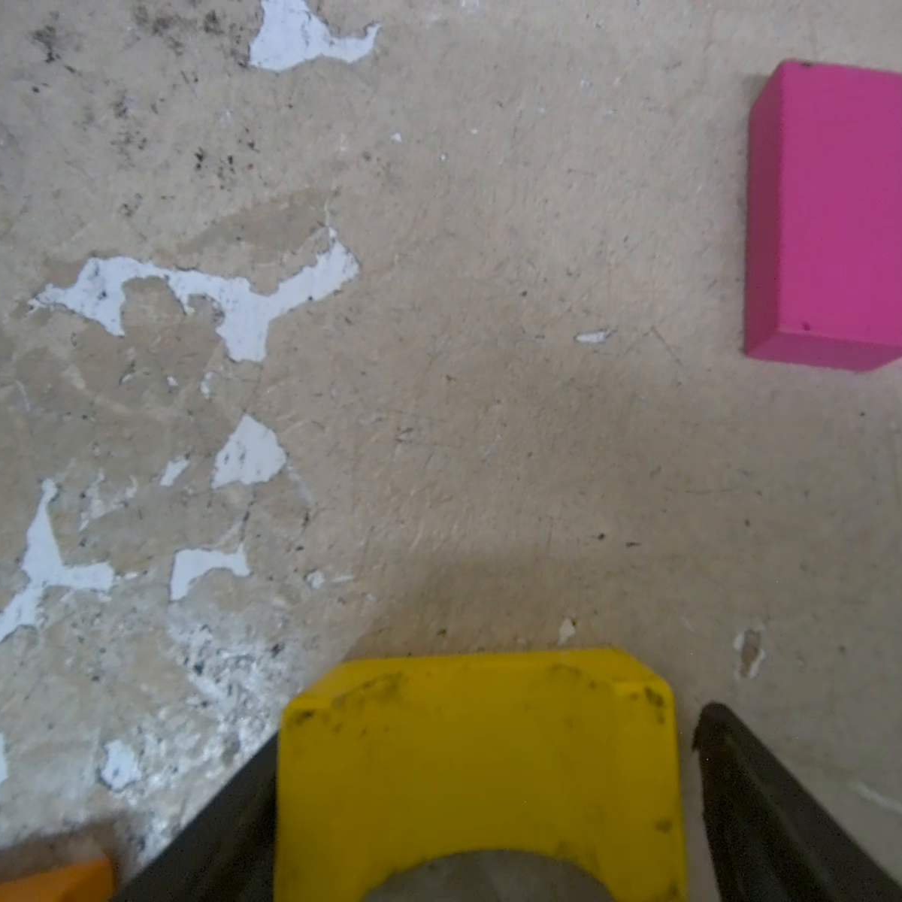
Measuring the gap starting at the gripper and ending at the pink block @ (833, 305), which direction would the ruler point, from the camera's view, left or right?
Answer: right
Because of the pink block @ (833, 305), which side of the frame is the safe lane, left or right?
Answer: left
